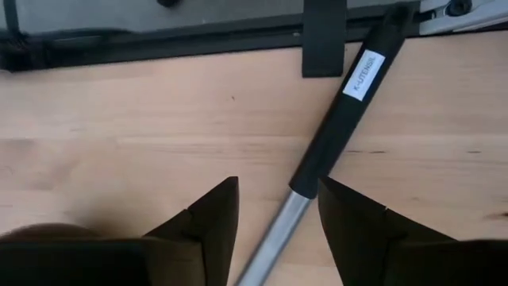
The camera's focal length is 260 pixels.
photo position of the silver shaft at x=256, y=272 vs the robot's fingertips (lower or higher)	lower
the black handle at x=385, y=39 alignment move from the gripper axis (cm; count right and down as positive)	(6.7, -6.3)
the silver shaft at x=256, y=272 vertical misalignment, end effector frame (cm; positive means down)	9.6
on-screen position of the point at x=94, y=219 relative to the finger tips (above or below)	below
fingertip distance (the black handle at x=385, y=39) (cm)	11.4
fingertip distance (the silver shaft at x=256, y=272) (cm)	10.8
